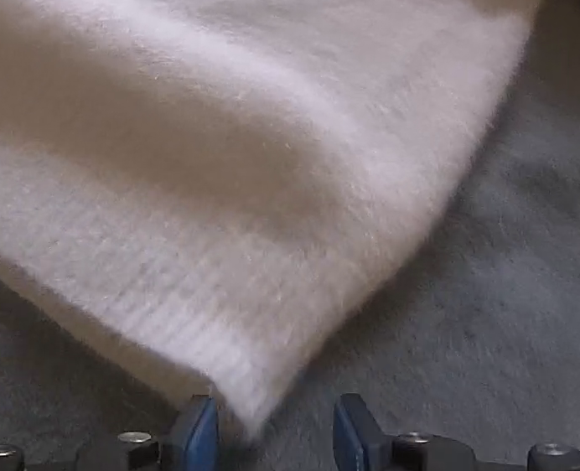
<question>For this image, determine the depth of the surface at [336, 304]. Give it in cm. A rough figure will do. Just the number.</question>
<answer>20</answer>
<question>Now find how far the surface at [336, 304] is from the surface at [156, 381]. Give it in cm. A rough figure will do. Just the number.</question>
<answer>6</answer>
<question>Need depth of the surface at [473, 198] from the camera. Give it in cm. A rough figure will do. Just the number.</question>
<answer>25</answer>
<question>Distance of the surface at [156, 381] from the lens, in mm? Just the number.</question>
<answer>176</answer>
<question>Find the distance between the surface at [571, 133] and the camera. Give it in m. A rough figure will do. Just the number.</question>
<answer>0.29</answer>
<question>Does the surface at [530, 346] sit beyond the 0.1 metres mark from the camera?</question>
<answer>Yes.</answer>
